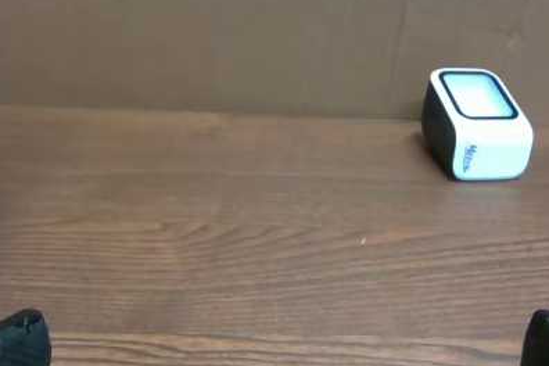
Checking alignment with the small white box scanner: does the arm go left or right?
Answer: Right.
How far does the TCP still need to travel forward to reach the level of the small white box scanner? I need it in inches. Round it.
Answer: ~15 inches.
